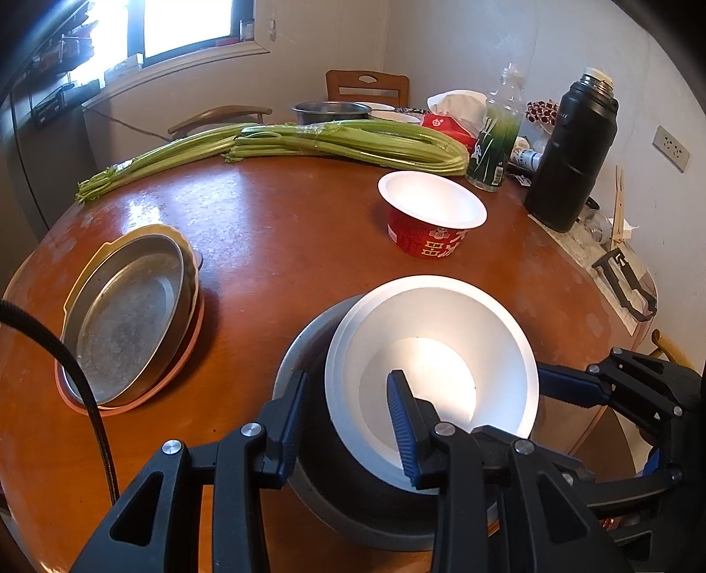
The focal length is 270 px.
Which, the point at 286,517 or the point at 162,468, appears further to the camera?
the point at 286,517

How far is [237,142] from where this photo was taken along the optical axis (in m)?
0.37

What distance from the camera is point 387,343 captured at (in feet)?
0.50

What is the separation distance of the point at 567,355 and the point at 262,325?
0.906 feet

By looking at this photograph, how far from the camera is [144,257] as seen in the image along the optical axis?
17.7 centimetres

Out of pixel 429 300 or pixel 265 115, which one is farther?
pixel 265 115

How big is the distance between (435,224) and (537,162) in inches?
18.03

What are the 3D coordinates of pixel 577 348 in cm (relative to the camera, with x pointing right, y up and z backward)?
(23.1, -4.2, -20.1)

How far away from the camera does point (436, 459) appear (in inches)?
2.68

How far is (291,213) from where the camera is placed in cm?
28.5

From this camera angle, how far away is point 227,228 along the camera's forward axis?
0.26 metres

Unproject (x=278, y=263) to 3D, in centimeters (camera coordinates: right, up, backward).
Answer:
(-6.4, 3.9, -23.4)

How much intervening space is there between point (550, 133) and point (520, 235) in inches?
19.19

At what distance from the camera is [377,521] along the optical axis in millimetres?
87

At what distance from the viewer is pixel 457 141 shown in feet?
1.14

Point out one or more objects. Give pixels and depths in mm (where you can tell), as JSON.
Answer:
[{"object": "larger steel bowl", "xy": [305, 344], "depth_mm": 137}, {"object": "green bottle", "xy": [497, 146], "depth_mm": 315}, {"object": "red paper bowl", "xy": [433, 216]}, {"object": "white bowl", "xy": [441, 353], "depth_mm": 153}, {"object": "round wooden table", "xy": [274, 229], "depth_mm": 264}, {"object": "black thermos", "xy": [572, 154]}]

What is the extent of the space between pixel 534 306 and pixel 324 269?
0.696 feet

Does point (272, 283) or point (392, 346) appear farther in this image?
point (272, 283)
